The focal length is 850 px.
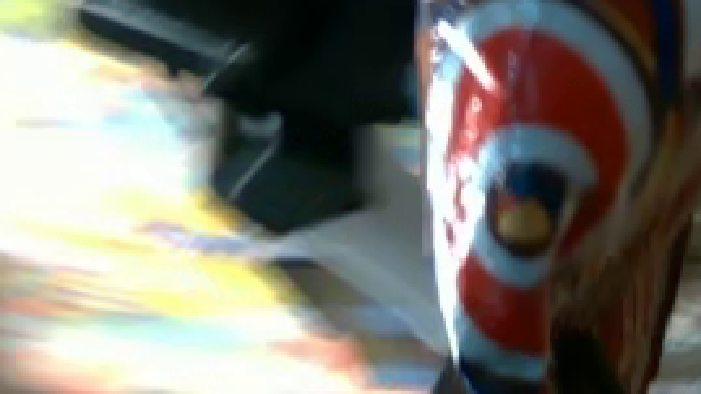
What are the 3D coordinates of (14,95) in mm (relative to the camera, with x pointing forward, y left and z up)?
(1475, 532, 170)

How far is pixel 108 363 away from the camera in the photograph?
2.93 m

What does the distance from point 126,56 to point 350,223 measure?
0.398 ft

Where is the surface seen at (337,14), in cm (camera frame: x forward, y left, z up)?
(30.8, 0.4, 6.6)

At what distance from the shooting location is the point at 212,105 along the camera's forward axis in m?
0.34

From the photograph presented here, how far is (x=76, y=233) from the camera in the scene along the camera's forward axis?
1995 millimetres

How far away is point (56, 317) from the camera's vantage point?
2.51 metres

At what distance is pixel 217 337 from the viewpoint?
2688 mm

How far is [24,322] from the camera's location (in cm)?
255.3

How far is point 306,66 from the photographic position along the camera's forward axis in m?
0.32

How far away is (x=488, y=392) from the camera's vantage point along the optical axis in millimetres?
75

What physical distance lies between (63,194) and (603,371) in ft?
6.00

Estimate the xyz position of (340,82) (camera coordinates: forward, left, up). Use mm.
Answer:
(321, 3, 43)

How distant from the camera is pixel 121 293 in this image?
2.34 meters
